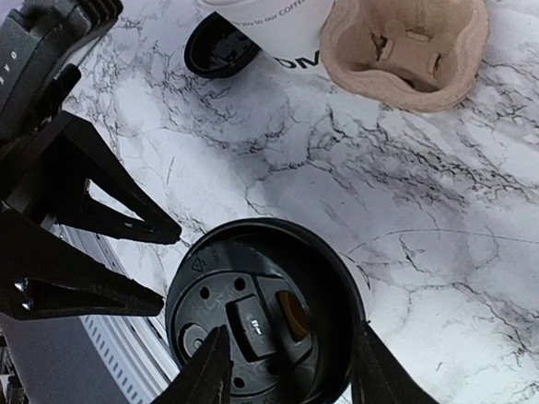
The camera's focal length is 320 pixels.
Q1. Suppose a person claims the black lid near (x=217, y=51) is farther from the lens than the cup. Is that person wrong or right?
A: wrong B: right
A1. B

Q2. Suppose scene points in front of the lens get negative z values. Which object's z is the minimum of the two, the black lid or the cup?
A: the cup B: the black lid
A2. B

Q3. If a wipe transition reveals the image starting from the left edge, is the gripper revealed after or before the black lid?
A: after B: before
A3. A

